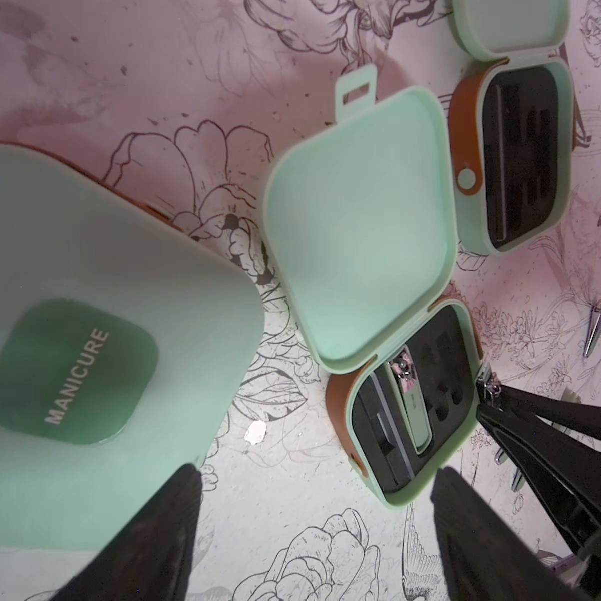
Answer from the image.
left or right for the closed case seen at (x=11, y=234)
From what I can see, left.
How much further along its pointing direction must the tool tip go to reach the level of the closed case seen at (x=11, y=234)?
About 2.6 centimetres, forward only.
